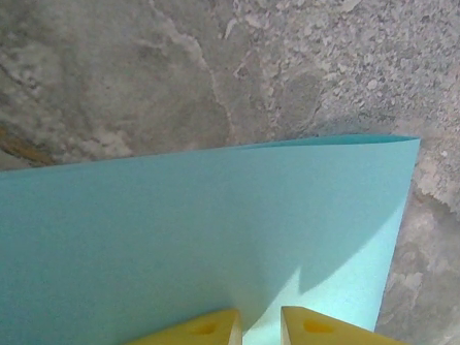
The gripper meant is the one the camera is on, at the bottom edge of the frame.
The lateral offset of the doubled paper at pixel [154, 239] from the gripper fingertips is 0.02 metres left.
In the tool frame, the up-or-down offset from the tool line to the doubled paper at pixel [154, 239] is 0.03 metres up.
